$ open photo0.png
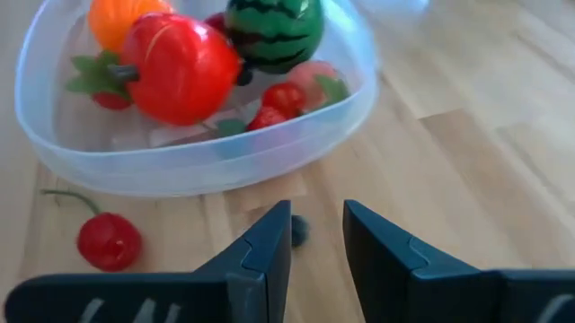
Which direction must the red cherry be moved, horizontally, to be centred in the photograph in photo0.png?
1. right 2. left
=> 1.
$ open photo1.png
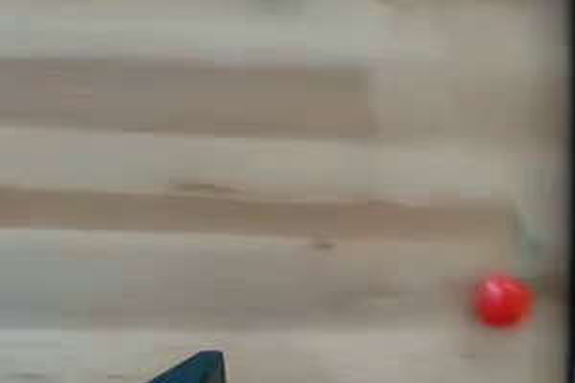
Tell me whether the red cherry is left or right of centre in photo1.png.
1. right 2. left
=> 1.
